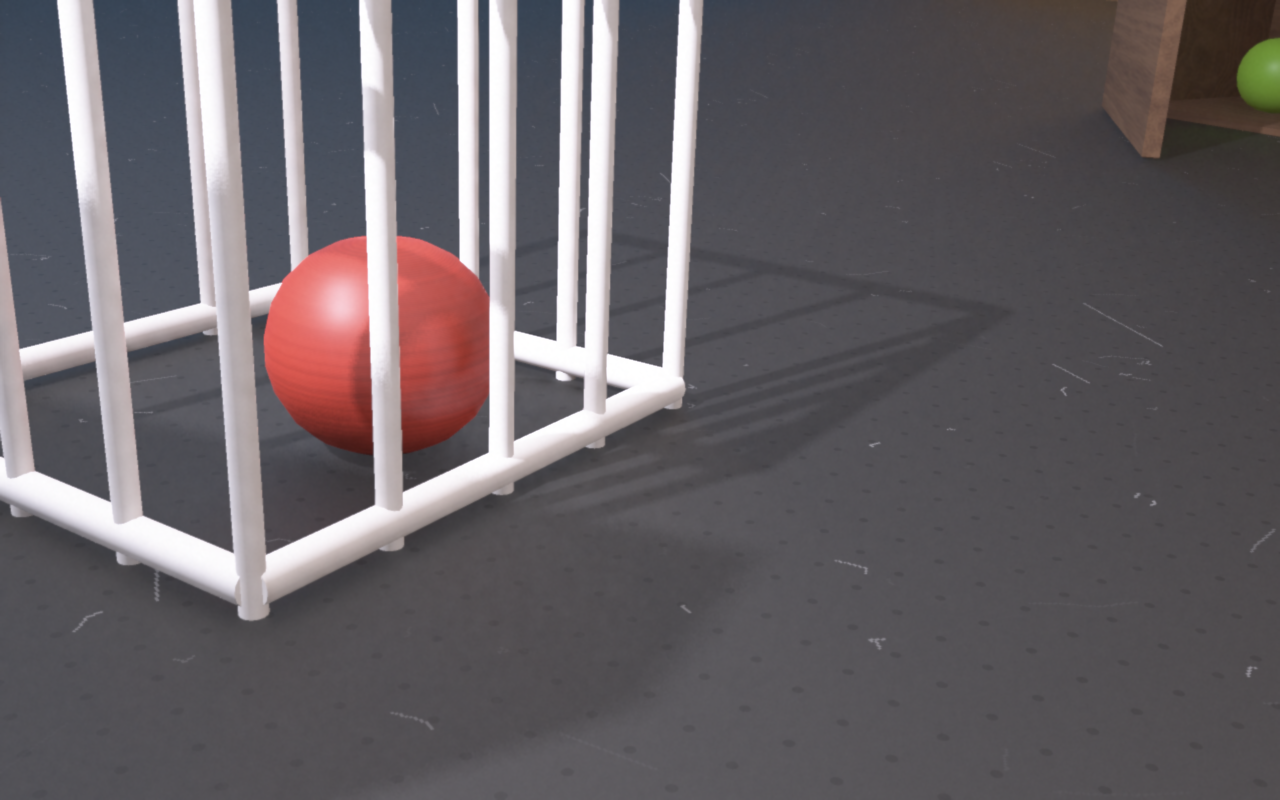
quick q: the point at [497, 199] under 9 inches from the cam? -> No
How far is the point at [1020, 162] from me, looking through this camera? -> 41.8 inches
Let me know the depth of the point at [222, 369]. -> 12.6 inches
I'm trying to figure out if the point at [240, 293] or the point at [639, 223] is closer to the camera. Which? -> The point at [240, 293]
